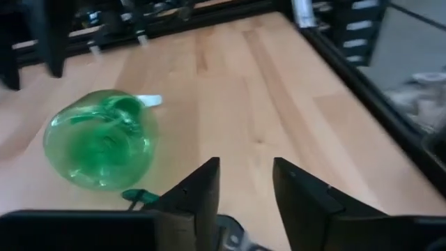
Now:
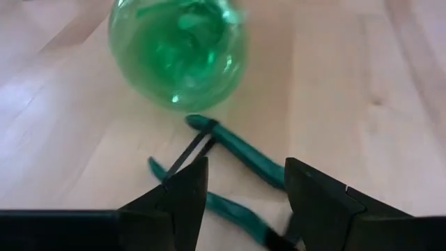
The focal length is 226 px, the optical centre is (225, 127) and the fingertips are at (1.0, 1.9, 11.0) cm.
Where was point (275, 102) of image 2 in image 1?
[188, 161]
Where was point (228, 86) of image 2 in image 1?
[144, 162]
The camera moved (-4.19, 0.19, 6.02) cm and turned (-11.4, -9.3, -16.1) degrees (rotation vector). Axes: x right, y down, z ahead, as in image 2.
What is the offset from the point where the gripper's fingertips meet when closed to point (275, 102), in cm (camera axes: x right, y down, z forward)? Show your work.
In image 1: (188, 161)
Lens distortion: small
Without the rotation = (188, 161) rotated by (11.4, 9.3, 16.1) degrees = (223, 110)
Parallax in x = 223 - 275 = -52 px
Pixels from centre = 223 - 225 = -2 px
Depth = (focal length * move right - pixels from centre * move ahead) / parallax = (226 * (-4.19) - (-2) * 6.02) / (-52) = (-946.94 - (-12.04)) / (-52) = -934.9 / (-52) = 18.0 cm
Right of the camera = (x - centre x) * depth / focal length = (275 - 225) * 18.0 / 226 = 4.0 cm
Down from the camera = (y - centre y) * depth / focal length = (102 - 127) * 18.0 / 226 = -2.0 cm
From the fingertips = (right, down, depth) - fingertips = (4.0, -2.0, 18.0) - (1.0, 1.9, 11.0) = (3.0, -3.9, 7.0) cm
Between the fingers? no
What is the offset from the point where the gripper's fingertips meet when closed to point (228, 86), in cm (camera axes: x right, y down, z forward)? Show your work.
In image 1: (144, 162)
Lens distortion: small
Without the rotation = (144, 162) rotated by (11.4, 9.3, 16.1) degrees = (183, 99)
Parallax in x = 183 - 228 = -45 px
Pixels from centre = 183 - 225 = -42 px
Depth = (focal length * move right - pixels from centre * move ahead) / parallax = (226 * (-4.19) - (-42) * 6.02) / (-45) = (-946.94 - (-252.84)) / (-45) = -694.1 / (-45) = 15.4 cm
Right of the camera = (x - centre x) * depth / focal length = (228 - 225) * 15.4 / 226 = 0.2 cm
Down from the camera = (y - centre y) * depth / focal length = (86 - 127) * 15.4 / 226 = -2.8 cm
From the fingertips = (right, down, depth) - fingertips = (0.2, -2.8, 15.4) - (1.0, 1.9, 11.0) = (-0.8, -4.7, 4.4) cm
Between the fingers? no
